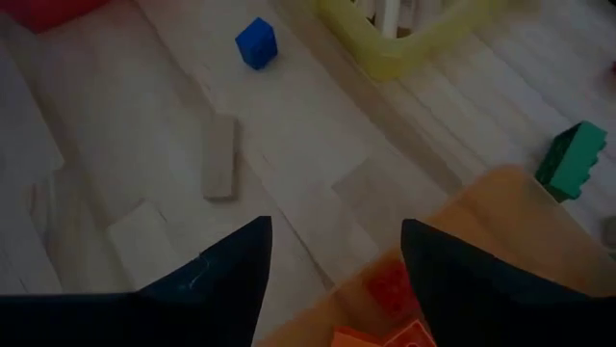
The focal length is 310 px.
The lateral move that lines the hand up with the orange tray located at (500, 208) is 148 mm right.
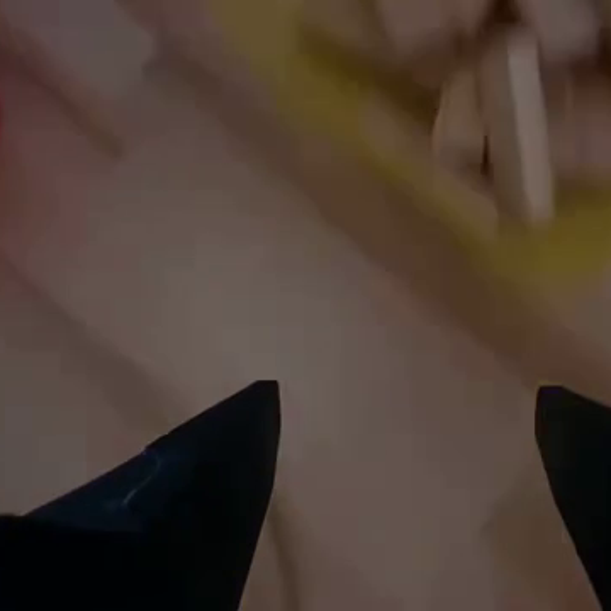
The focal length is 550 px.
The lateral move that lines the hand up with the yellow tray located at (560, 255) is 80 mm right.
